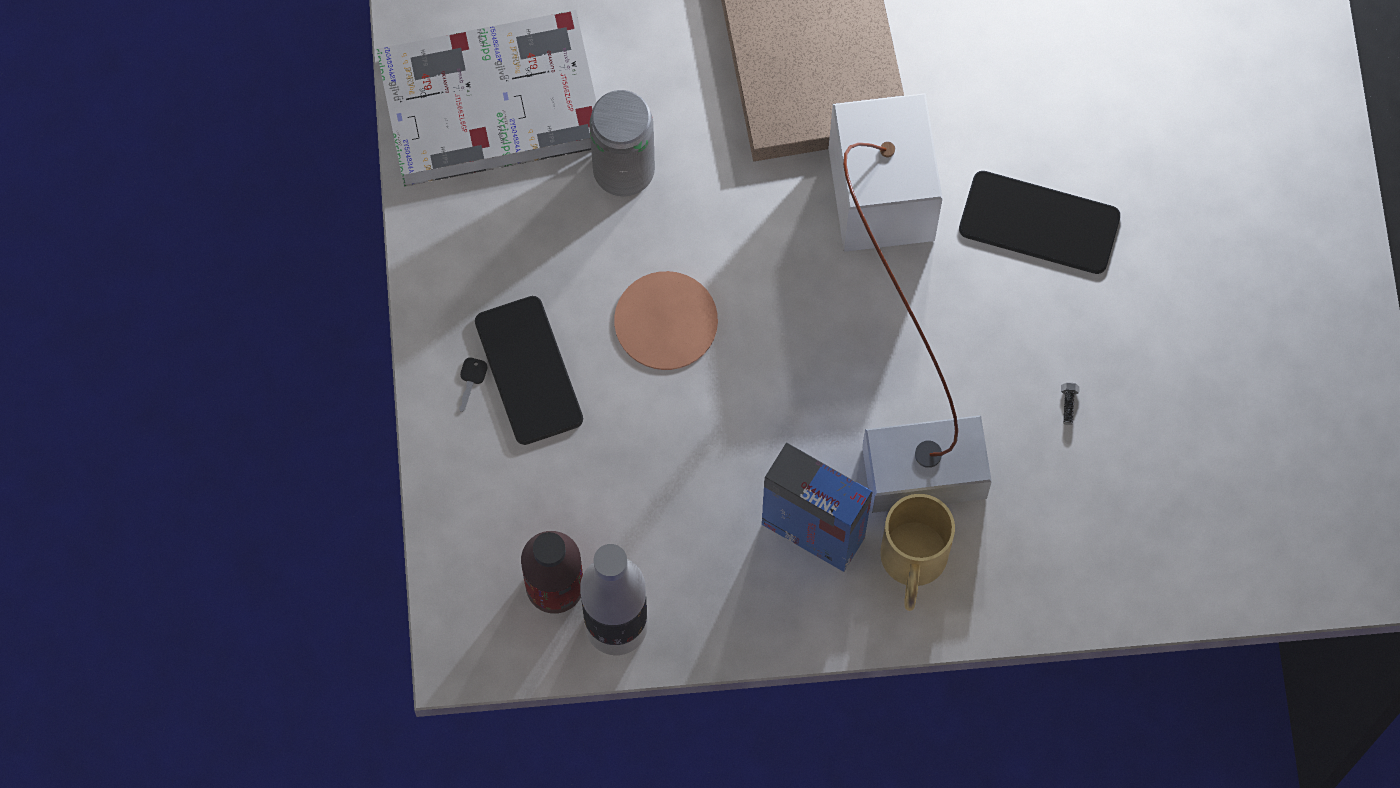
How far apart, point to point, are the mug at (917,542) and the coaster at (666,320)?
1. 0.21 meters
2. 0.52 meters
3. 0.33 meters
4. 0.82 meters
3.
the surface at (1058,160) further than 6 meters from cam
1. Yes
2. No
2.
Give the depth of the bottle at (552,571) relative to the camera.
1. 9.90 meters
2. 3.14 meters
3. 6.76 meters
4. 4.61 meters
2.
